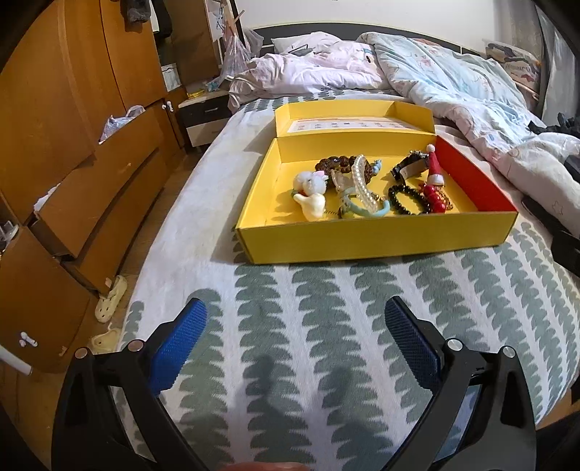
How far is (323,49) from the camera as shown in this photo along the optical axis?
86.7 centimetres

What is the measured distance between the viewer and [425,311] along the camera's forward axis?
7.38 inches

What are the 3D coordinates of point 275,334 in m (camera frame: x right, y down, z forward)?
(-0.015, 0.093, 0.196)

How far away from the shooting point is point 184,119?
134.3 centimetres

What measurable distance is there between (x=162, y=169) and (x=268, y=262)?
1.185m

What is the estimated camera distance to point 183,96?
1396 mm

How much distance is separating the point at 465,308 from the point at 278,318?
0.197 meters

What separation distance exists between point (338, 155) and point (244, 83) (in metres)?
0.744

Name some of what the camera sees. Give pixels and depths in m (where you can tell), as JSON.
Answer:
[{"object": "open yellow box", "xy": [377, 239], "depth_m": 0.209}, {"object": "black bead bracelet", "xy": [406, 199]}, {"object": "white plush charm", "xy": [314, 183], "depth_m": 0.275}, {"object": "brown bead bracelet", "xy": [337, 165]}, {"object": "red Santa-hat charm", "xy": [433, 169], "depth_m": 0.275}]

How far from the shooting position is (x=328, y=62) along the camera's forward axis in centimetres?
81.2

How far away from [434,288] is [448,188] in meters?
0.190

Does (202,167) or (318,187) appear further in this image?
(202,167)

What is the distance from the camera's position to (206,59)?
1231 millimetres

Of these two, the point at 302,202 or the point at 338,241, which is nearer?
the point at 338,241

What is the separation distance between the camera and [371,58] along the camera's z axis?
32.00 inches

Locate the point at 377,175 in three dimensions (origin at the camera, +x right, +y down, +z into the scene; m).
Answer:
(0.141, -0.099, 0.337)

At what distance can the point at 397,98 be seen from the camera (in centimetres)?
66.6

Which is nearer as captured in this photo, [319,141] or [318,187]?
[318,187]
